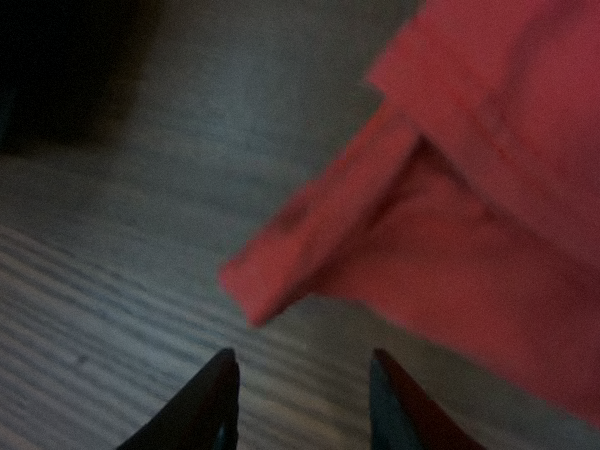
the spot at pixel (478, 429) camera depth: 123 millimeters
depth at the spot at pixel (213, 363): 84 millimeters
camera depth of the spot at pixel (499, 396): 120 millimeters
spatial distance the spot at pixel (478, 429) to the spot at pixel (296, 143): 104 millimeters
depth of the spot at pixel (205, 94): 130 millimeters
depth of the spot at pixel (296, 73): 123 millimeters
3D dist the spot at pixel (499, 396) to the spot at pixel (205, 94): 130 millimeters
